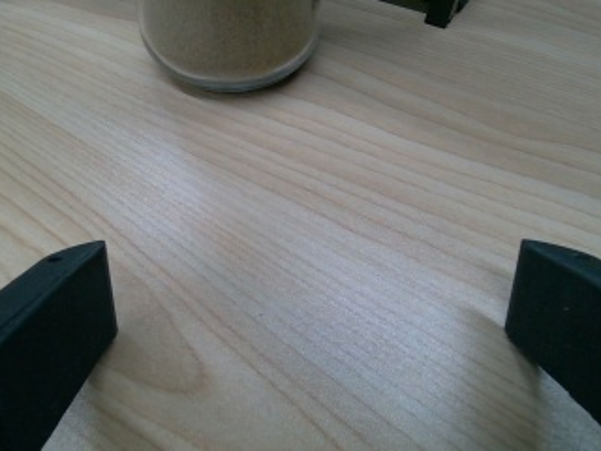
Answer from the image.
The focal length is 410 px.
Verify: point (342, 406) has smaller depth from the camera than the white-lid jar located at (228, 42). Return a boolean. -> True
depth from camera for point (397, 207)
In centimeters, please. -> The camera is separated from point (397, 207) by 15.7 centimeters.
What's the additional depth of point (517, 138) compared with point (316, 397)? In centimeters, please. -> The distance from the camera to point (517, 138) minus the distance to point (316, 397) comes out to 7.1 centimeters.
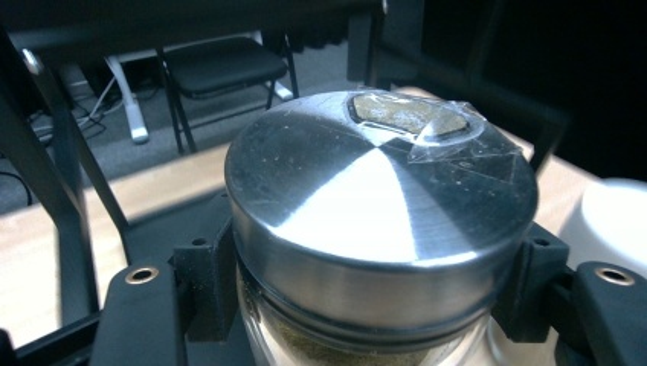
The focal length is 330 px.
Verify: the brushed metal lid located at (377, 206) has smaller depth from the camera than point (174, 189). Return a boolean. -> True
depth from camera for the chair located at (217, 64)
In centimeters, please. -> The camera is separated from the chair located at (217, 64) by 106.7 centimeters.
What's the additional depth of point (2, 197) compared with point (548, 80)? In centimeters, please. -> The distance from the camera to point (2, 197) minus the distance to point (548, 80) comes out to 36.2 centimeters.
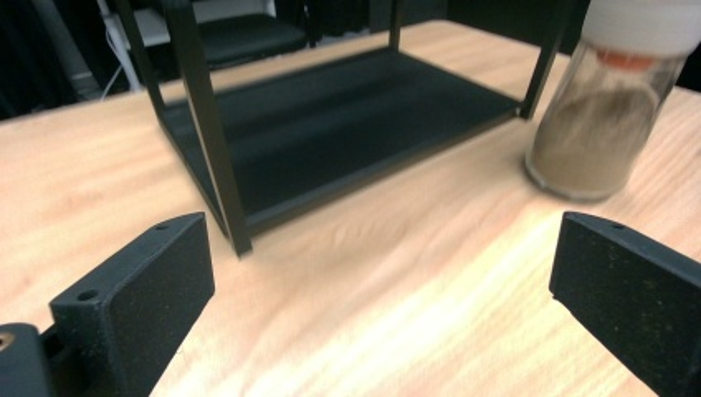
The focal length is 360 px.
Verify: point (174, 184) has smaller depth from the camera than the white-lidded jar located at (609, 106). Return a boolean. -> False
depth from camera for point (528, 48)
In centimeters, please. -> The camera is separated from point (528, 48) by 46.7 centimeters.
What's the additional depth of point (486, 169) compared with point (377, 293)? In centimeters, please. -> The distance from the camera to point (486, 169) minus the distance to point (377, 293) comes out to 8.0 centimeters.
